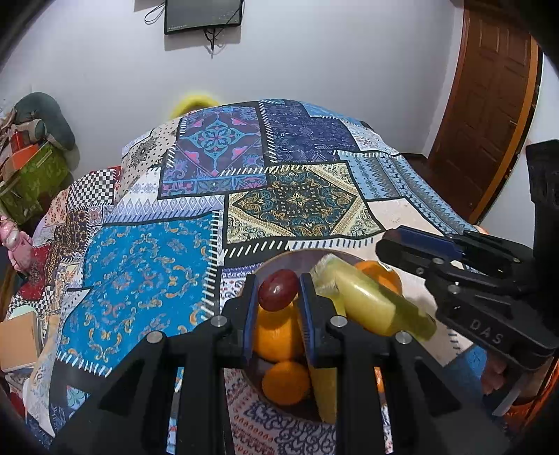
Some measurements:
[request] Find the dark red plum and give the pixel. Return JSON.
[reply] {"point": [278, 290]}
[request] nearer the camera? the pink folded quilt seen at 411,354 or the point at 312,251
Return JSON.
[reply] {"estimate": null}
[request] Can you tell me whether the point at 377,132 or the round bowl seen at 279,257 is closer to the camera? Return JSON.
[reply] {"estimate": "round bowl seen at 279,257"}
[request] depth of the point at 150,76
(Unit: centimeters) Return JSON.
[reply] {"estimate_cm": 79.6}
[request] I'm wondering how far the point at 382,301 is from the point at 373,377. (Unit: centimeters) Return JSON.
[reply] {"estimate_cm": 10.2}
